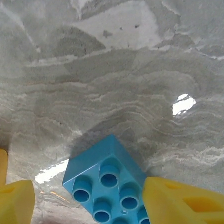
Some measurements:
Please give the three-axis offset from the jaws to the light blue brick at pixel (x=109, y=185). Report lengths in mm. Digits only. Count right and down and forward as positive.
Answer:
+9, -3, -2
